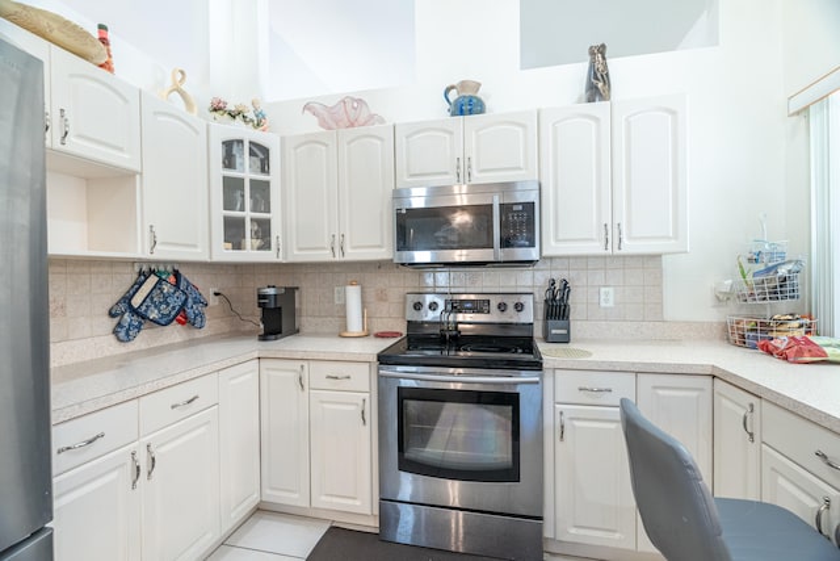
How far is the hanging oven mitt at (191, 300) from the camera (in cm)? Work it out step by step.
Edges: (179, 271), (182, 324)
True span ≈ 31.5 cm
Span in the image = √((182 − 179)² + (324 − 271)²) = 53 px
Focal length ≈ 380 px
Distance = focal length × true span / span in the image = 380 × 31.5 / 53 = 225.8 cm
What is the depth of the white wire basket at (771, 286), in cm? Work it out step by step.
Edges: (735, 293), (800, 288)
True span ≈ 31.3 cm
Span in the image = √((800 − 735)² + (293 − 288)²) = 65 px
Distance = focal length × true span / span in the image = 380 × 31.3 / 65 = 183.0 cm
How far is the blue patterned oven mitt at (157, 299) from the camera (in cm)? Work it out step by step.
Edges: (175, 277), (142, 318)
True span ≈ 28.5 cm
Span in the image = √((175 − 142)² + (318 − 277)²) = 53 px
Distance = focal length × true span / span in the image = 380 × 28.5 / 53 = 204.3 cm
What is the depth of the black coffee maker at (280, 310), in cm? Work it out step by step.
Edges: (277, 285), (277, 339)
True span ≈ 32.2 cm
Span in the image = 339 − 285 = 54 px
Distance = focal length × true span / span in the image = 380 × 32.2 / 54 = 226.6 cm
